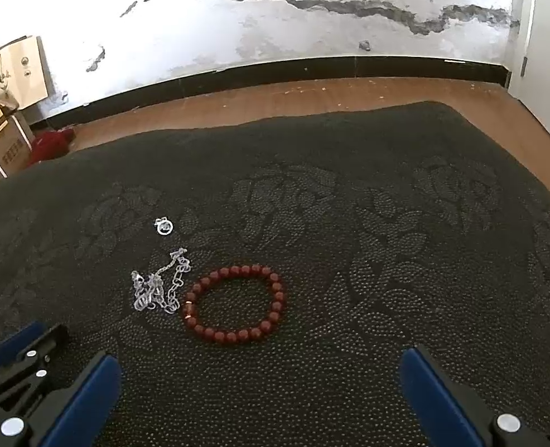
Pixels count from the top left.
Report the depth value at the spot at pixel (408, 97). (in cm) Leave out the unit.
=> 127.8
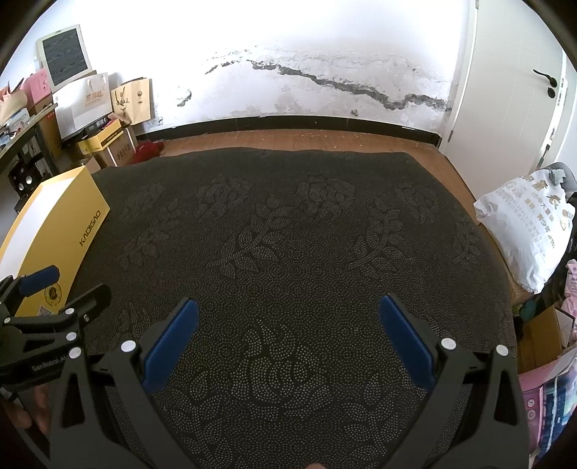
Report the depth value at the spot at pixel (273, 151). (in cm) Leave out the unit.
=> 41.3
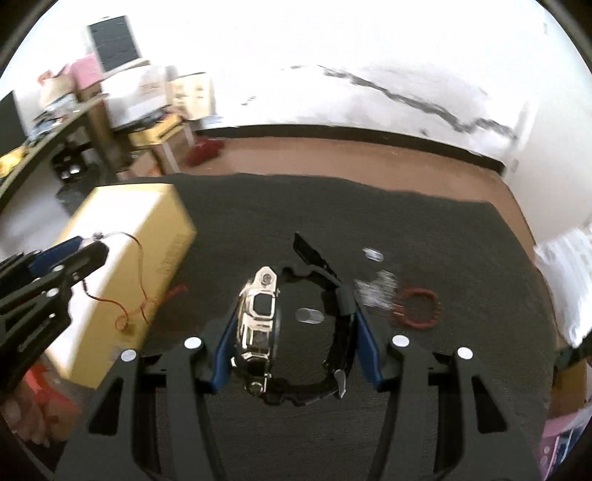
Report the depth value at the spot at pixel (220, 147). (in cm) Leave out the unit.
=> 143.0
